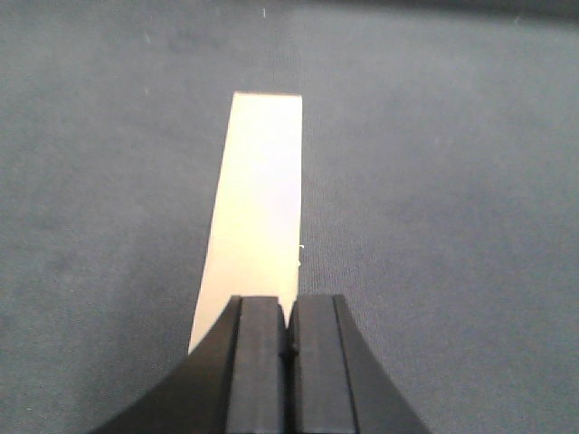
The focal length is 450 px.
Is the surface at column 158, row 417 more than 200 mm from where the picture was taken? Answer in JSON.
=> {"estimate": false}
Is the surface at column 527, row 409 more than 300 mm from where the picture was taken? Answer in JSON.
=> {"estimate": true}
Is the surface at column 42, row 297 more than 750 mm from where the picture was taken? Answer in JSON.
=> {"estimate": false}
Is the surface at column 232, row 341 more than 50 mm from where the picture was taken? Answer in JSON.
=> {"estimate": true}
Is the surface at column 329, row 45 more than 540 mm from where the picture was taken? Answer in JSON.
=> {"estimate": true}
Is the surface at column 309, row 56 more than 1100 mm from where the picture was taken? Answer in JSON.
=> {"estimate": false}
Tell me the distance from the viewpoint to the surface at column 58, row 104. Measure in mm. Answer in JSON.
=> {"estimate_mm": 555}
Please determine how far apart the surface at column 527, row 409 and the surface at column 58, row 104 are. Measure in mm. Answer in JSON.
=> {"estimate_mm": 591}
